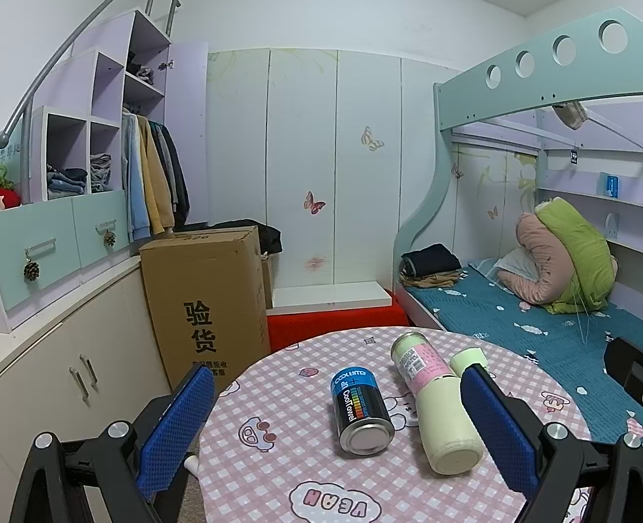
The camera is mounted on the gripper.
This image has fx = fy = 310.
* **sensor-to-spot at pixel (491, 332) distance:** 115cm
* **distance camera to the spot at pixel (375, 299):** 164cm
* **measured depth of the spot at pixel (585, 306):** 116cm
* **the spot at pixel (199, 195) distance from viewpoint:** 165cm
